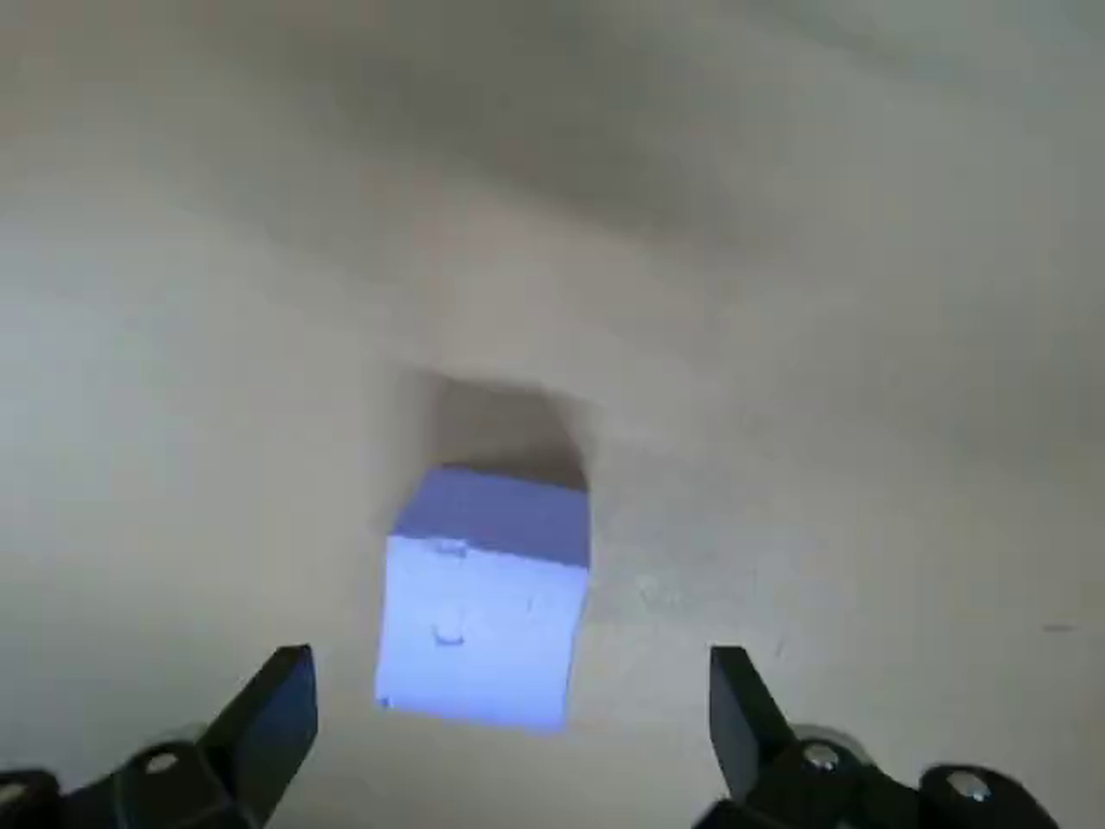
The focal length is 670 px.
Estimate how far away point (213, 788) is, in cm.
9.3
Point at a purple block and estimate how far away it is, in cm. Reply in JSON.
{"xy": [489, 551], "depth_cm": 18.1}
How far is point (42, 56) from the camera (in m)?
0.216
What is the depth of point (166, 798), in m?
0.090
